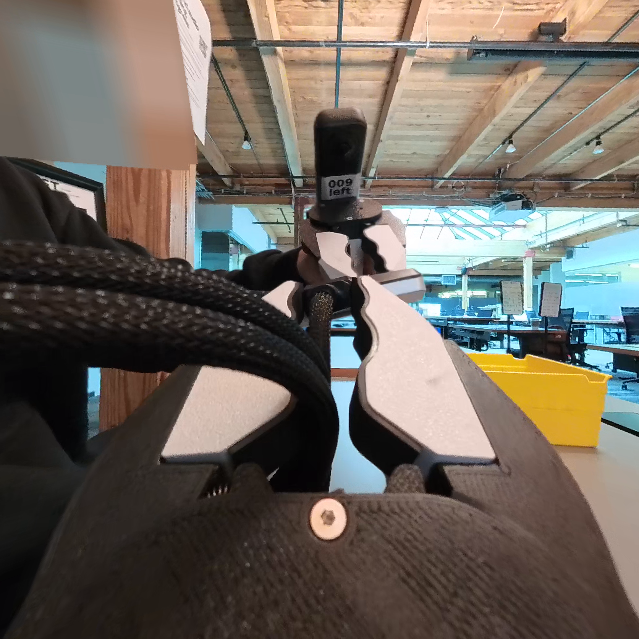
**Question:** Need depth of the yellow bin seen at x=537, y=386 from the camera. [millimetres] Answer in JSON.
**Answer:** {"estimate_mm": 422}

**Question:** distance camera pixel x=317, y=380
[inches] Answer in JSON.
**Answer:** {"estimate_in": 3.1}

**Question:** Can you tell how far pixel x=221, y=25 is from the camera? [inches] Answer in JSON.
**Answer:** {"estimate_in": 103.2}

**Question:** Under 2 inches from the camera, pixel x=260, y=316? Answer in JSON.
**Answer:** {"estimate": false}

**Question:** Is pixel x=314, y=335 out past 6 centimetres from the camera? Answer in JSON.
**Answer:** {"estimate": true}

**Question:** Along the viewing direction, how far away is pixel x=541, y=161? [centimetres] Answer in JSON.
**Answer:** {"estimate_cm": 429.9}

